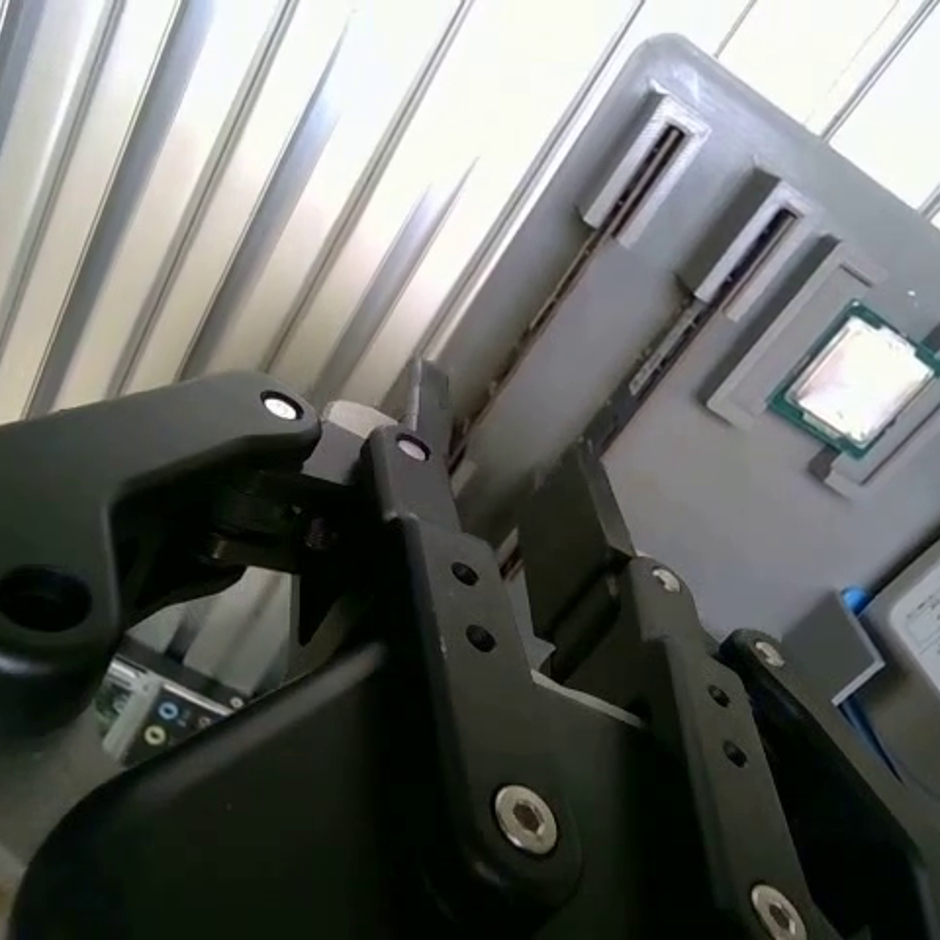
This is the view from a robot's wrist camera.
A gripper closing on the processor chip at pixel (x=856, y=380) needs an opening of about 0.036 metres.
